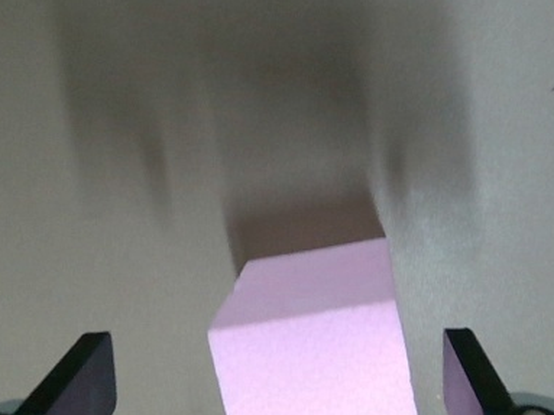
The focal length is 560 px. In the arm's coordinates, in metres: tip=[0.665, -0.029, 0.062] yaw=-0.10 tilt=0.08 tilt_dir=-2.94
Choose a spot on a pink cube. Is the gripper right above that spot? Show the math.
Pink cube: at (314, 365)
Spot straight below the gripper: (283, 326)
Gap right in the picture ≈ 0.009 m
Gap up in the picture ≈ -0.012 m
Picture right, in the arm's axes = (cos(yaw), sin(yaw)) = (cos(-0.10), sin(-0.10)) = (0.995, -0.100)
Picture up, in the arm's axes = (-sin(yaw), cos(yaw)) = (0.100, 0.995)
Move = gap right × picture right + gap up × picture up = 0.009 × (0.995, -0.100) + (-0.012) × (0.100, 0.995) = (0.008, -0.013) m
Goal = tip + move = (0.665, -0.029) + (0.008, -0.013) = (0.673, -0.042) m
Length of the move = √(0.008² + (-0.013)²) = 0.015 m
Lined up (within 0.02 m)? 0.015 < 0.02, so yes
